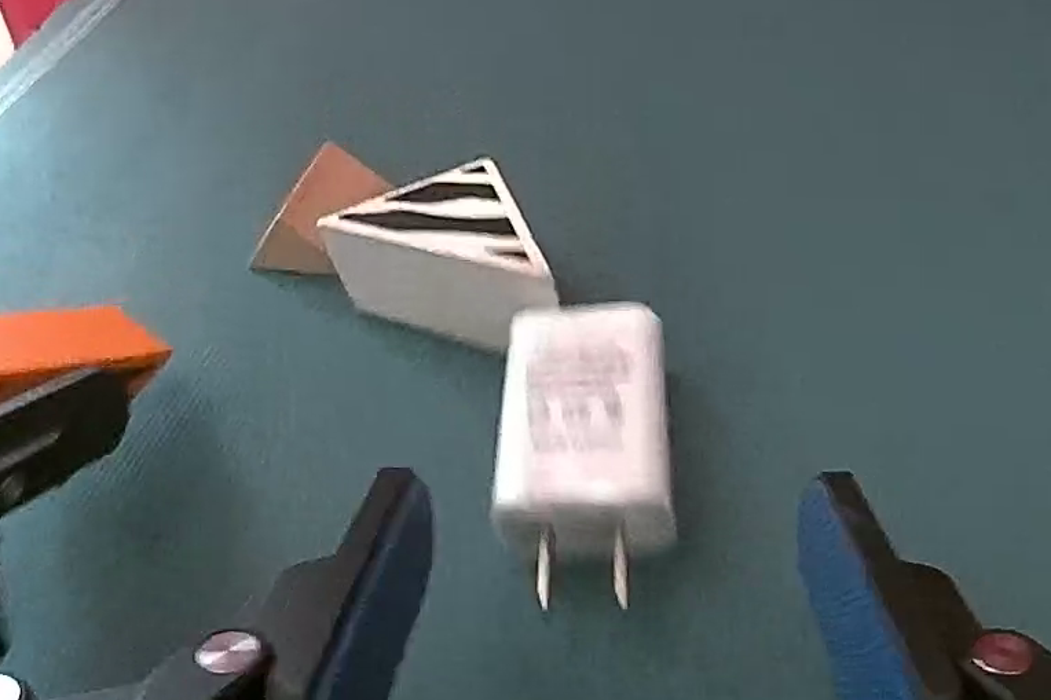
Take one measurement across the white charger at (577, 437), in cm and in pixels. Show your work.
Physical size ≈ 4.7 cm
Edges: (568, 307), (586, 557)
Size in pixels = sqrt((586 - 568)^2 + (557 - 307)^2) = 251 px
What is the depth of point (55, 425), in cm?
13.2
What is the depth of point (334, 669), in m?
0.07
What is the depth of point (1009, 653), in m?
0.07
